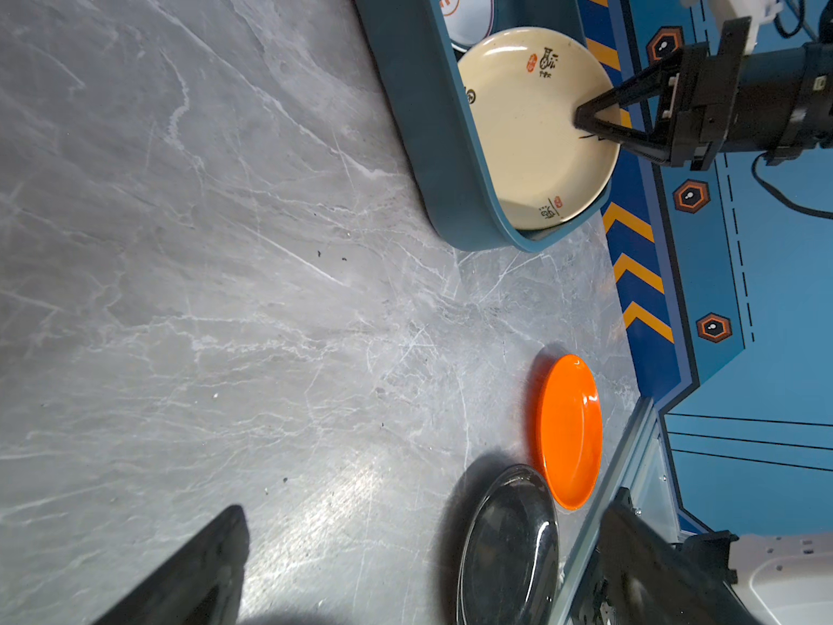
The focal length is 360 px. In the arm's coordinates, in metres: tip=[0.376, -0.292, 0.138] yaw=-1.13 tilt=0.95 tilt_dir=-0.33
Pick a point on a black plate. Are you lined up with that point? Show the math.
Black plate: pixel (509, 559)
Going straight down, the gripper lands at: (249, 459)
Offset right in the image ≈ 0.225 m
Offset up in the image ≈ -0.111 m
Image right, in the arm's axes = (cos(yaw), sin(yaw)) = (cos(-1.13), sin(-1.13)) = (0.427, -0.904)
Image up, in the arm's axes = (-sin(yaw), cos(yaw)) = (0.904, 0.427)
Move = offset right * image right + offset up * image up = 0.225 * (0.427, -0.904) + (-0.111) * (0.904, 0.427) = (-0.004, -0.251) m
New position = tip + move = (0.376, -0.292) + (-0.004, -0.251) = (0.372, -0.543) m
Distance to move = sqrt((-0.004)^2 + (-0.251)^2) = 0.251 m
Lined up (within 0.02 m)? 0.251 >= 0.02, so no
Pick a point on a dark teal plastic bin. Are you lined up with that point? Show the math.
Dark teal plastic bin: pixel (404, 28)
Going straight down, the gripper lands at: (249, 459)
Offset right in the image ≈ 0.055 m
Offset up in the image ≈ 0.231 m
Image right, in the arm's axes = (cos(yaw), sin(yaw)) = (cos(-1.13), sin(-1.13)) = (0.427, -0.904)
Image up, in the arm's axes = (-sin(yaw), cos(yaw)) = (0.904, 0.427)
Move = offset right * image right + offset up * image up = 0.055 * (0.427, -0.904) + 0.231 * (0.904, 0.427) = (0.232, 0.049) m
New position = tip + move = (0.376, -0.292) + (0.232, 0.049) = (0.608, -0.243) m
Distance to move = sqrt(0.232^2 + 0.049^2) = 0.237 m
Lined up (within 0.02 m)? 0.237 >= 0.02, so no
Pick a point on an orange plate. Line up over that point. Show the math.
Orange plate: pixel (570, 408)
Going straight down, the gripper lands at: (249, 459)
Offset right in the image ≈ 0.350 m
Offset up in the image ≈ 0.004 m
Image right, in the arm's axes = (cos(yaw), sin(yaw)) = (cos(-1.13), sin(-1.13)) = (0.427, -0.904)
Image up, in the arm's axes = (-sin(yaw), cos(yaw)) = (0.904, 0.427)
Move = offset right * image right + offset up * image up = 0.350 * (0.427, -0.904) + 0.004 * (0.904, 0.427) = (0.153, -0.315) m
New position = tip + move = (0.376, -0.292) + (0.153, -0.315) = (0.529, -0.607) m
Distance to move = sqrt(0.153^2 + (-0.315)^2) = 0.350 m
Already lined up (within 0.02 m)? 0.350 >= 0.02, so no
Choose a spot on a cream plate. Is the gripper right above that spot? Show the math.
Cream plate: pixel (531, 73)
Going straight down, the gripper lands at: (249, 459)
Offset right in the image ≈ 0.183 m
Offset up in the image ≈ 0.272 m
Image right, in the arm's axes = (cos(yaw), sin(yaw)) = (cos(-1.13), sin(-1.13)) = (0.427, -0.904)
Image up, in the arm's axes = (-sin(yaw), cos(yaw)) = (0.904, 0.427)
Move = offset right * image right + offset up * image up = 0.183 * (0.427, -0.904) + 0.272 * (0.904, 0.427) = (0.324, -0.049) m
New position = tip + move = (0.376, -0.292) + (0.324, -0.049) = (0.700, -0.341) m
Distance to move = sqrt(0.324^2 + (-0.049)^2) = 0.328 m
Lined up (within 0.02 m)? 0.328 >= 0.02, so no
